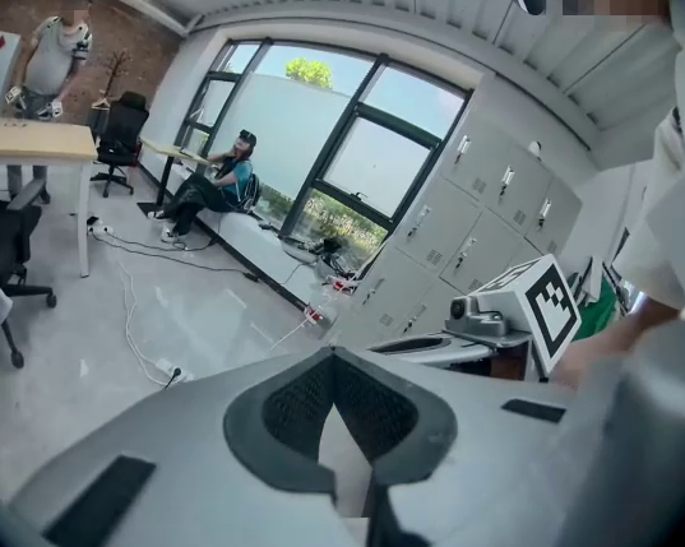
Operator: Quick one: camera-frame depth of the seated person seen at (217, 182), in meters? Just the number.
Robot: 1.48
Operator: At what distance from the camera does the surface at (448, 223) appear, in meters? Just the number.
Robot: 0.92
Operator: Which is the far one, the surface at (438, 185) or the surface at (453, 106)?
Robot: surface at (453, 106)
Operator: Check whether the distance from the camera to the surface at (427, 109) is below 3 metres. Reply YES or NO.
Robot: YES
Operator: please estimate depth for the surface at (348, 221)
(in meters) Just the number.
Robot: 1.78
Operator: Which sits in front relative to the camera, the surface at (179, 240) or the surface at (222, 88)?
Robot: surface at (179, 240)
